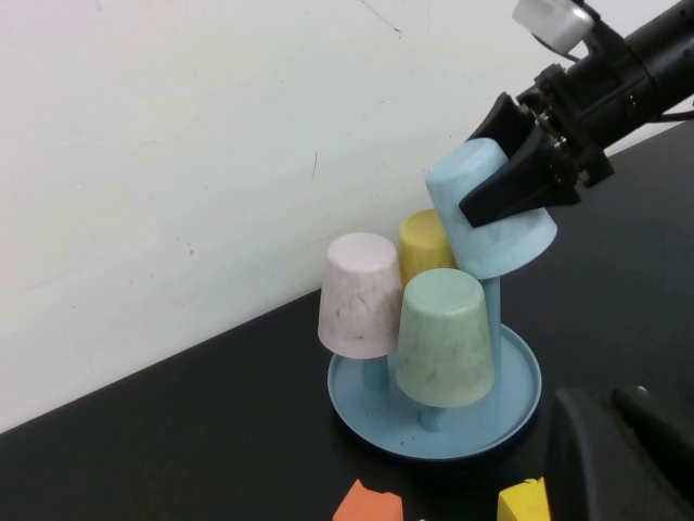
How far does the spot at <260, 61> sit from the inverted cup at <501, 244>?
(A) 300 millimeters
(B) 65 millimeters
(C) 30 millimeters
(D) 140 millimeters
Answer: (A)
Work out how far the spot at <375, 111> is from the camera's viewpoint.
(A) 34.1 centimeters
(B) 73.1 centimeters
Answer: (B)
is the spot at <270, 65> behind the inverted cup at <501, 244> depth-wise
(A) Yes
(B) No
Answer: (A)
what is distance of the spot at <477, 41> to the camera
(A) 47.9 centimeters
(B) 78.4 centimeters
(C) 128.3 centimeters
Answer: (B)
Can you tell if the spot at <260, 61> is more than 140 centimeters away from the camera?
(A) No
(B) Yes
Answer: (A)
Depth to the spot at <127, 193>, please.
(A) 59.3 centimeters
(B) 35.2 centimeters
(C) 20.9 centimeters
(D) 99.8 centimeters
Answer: (A)
